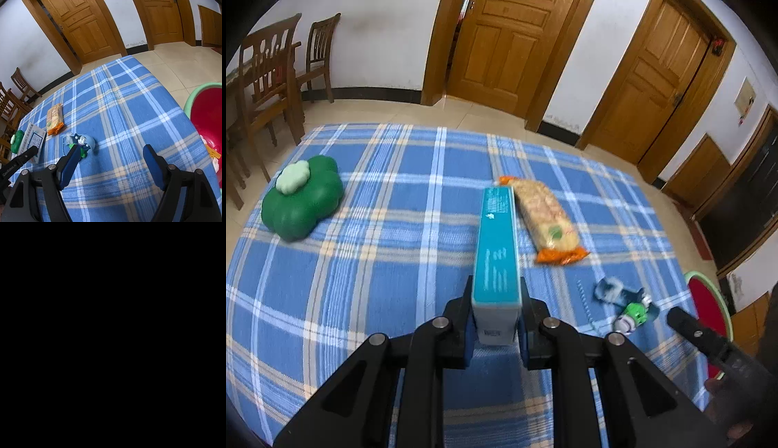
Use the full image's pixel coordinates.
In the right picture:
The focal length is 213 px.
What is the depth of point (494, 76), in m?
1.465
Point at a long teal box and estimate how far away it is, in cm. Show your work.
Pixel: (496, 248)
Edges: (474, 265), (519, 265)
Span in the image = 519 - 474 = 45 px
True span: about 2.1 cm
Depth = focal length * true span / span in the image = 213 * 2.1 / 45 = 9.9 cm
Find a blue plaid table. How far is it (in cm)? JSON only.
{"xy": [382, 248], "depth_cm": 14.3}
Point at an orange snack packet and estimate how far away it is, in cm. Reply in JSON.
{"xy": [549, 222], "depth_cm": 17.4}
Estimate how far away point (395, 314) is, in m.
0.119
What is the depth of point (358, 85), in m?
1.254
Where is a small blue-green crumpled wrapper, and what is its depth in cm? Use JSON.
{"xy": [627, 303], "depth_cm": 15.9}
